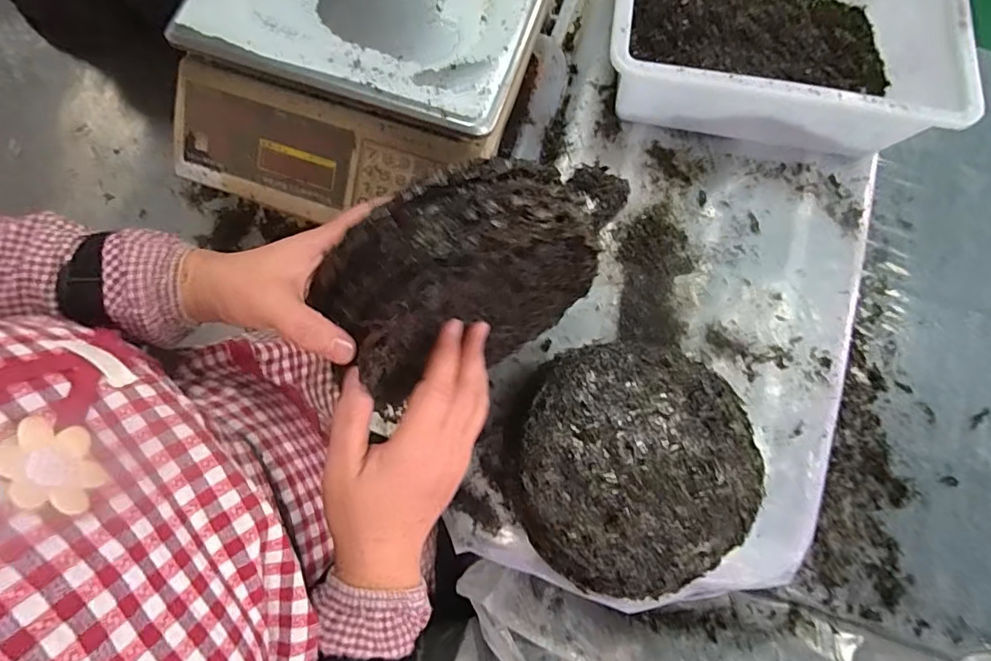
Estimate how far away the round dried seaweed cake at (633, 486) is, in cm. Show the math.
Edges: (504, 470), (764, 470)
Real size ~ 23.8 cm
Apparent size = 764 - 504 = 260 px
Focal length ~ 520 px
Distance from the camera = focal length * real size / apparent size = 520 * 23.8 / 260 = 47.6 cm
